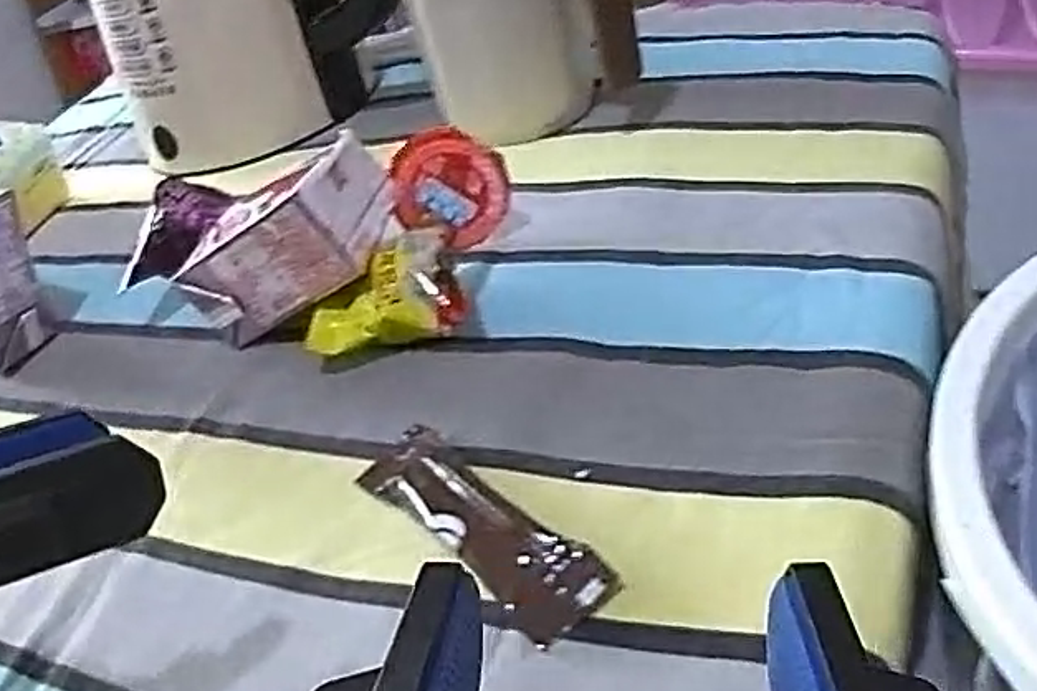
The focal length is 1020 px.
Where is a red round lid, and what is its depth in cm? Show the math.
Pixel: (452, 192)
Opposite edges: (390, 163), (507, 213)
Apparent span = √((507 − 390)² + (213 − 163)²) = 127 px
Physical span ≈ 4.9 cm
Depth = focal length × physical span / apparent span = 1020 × 4.9 / 127 = 39.4 cm
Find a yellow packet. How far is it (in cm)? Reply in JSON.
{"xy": [386, 308], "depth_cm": 32.9}
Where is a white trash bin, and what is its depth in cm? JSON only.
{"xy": [956, 424], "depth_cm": 25.8}
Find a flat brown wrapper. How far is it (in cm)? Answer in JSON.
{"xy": [488, 534], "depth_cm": 25.8}
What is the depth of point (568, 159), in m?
0.433
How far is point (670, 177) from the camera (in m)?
0.404
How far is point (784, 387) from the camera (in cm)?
29.2
